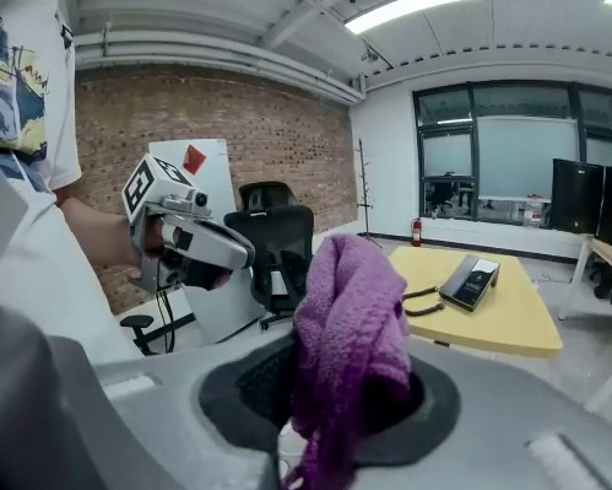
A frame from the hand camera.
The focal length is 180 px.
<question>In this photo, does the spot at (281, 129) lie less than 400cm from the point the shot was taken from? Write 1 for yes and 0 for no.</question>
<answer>1</answer>
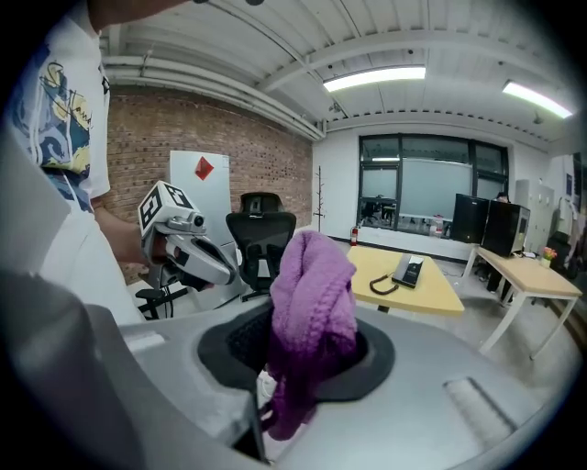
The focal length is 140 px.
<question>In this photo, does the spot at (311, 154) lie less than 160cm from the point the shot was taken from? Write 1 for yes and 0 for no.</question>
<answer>0</answer>
